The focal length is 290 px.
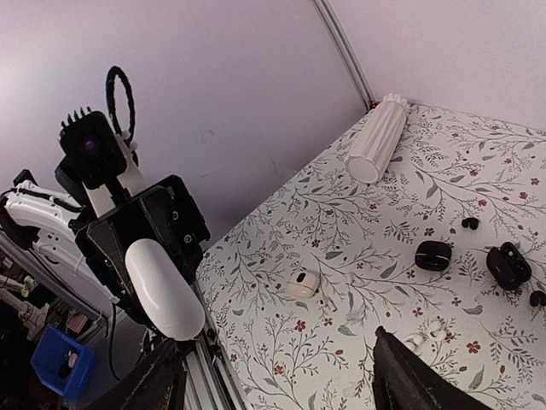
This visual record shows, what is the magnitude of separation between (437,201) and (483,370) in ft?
0.945

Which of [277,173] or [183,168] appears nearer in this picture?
[183,168]

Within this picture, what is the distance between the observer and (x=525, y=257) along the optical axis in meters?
0.287

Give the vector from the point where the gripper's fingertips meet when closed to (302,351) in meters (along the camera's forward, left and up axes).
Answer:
(0.294, -0.040, -0.164)

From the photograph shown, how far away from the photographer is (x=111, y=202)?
0.672 feet

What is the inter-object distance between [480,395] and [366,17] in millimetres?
765

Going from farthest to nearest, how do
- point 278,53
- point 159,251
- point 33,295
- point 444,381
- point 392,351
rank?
point 33,295 → point 278,53 → point 159,251 → point 392,351 → point 444,381

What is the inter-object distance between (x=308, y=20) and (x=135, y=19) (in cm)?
44.2

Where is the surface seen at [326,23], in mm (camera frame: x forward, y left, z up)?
(692, -144, 497)

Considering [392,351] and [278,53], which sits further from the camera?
[278,53]

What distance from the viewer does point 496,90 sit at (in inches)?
17.21

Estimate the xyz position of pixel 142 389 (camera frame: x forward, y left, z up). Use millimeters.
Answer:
(62, 36, -50)

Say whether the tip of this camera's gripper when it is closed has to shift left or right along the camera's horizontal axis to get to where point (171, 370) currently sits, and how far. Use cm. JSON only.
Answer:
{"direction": "left", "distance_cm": 3.6}

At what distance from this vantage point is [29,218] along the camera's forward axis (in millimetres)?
327

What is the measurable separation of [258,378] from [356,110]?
2.505 ft

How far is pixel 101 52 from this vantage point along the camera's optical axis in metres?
0.502

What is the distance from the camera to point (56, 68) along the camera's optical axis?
46.6 cm

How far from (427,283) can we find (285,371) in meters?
0.239

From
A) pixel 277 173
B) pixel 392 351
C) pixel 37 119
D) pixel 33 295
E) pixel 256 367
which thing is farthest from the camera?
pixel 33 295

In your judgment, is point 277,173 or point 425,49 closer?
point 425,49

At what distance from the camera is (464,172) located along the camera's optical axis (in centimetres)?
44.8

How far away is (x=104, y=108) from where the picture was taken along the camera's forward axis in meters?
0.550

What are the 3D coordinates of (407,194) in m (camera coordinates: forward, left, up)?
(0.492, -0.242, 0.016)

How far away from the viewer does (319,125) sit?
2.633 ft

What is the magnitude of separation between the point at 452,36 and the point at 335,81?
0.382m

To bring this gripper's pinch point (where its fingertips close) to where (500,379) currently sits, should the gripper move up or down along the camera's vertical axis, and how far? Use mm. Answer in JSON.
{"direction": "down", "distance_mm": 144}

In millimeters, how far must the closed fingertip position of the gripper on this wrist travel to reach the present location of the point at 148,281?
70
